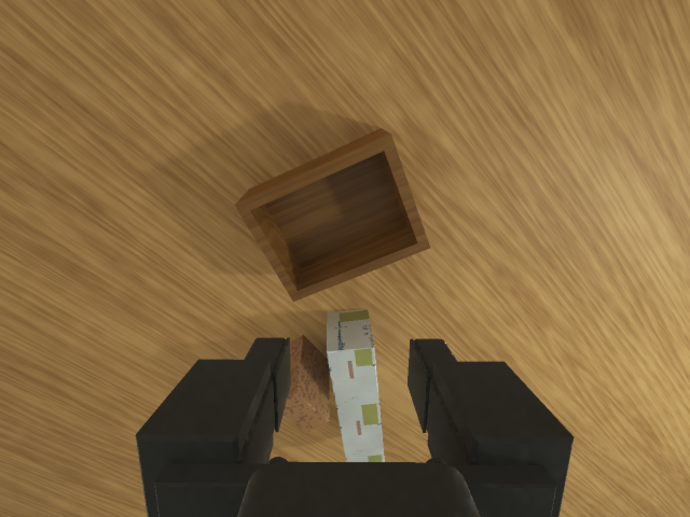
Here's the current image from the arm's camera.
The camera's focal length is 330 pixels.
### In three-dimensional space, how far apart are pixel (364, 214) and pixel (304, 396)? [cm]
14.9

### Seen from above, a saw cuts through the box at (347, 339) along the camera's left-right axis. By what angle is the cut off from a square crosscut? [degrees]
2

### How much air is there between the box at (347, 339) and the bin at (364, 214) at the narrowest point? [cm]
4.7

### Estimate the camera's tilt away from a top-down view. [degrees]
26

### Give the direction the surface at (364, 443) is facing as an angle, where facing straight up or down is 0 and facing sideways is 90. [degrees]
0

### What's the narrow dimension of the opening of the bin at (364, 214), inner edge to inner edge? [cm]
6.7

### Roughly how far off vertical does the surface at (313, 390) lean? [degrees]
0

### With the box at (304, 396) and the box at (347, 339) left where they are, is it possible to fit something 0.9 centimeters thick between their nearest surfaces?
No

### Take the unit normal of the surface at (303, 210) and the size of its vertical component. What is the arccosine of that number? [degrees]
0

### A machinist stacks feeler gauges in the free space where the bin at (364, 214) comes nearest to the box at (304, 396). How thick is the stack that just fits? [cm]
6.4

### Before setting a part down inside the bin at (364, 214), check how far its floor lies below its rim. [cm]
3.5

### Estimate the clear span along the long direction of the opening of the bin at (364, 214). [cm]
9.3

